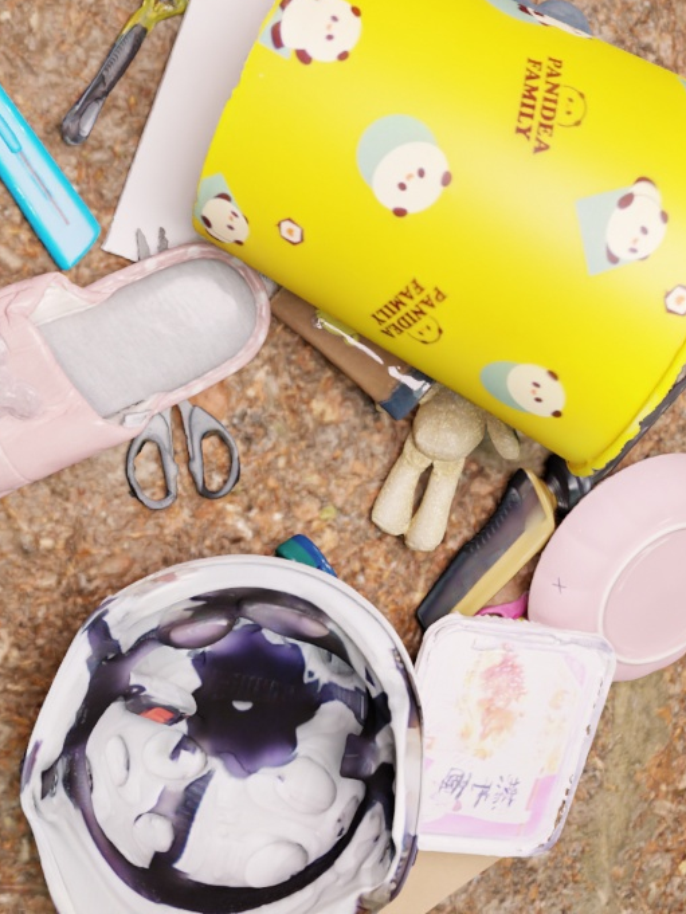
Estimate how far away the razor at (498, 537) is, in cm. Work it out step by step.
Edges: (563, 461), (421, 630)
Physical size across the line of sight ≈ 15.6 cm
Size in the image = sqrt((563 - 421)^2 + (630 - 461)^2) = 221 px
Focal length ≈ 1230 px
Depth = focal length * physical size / size in the image = 1230 * 15.6 / 221 = 86.8 cm
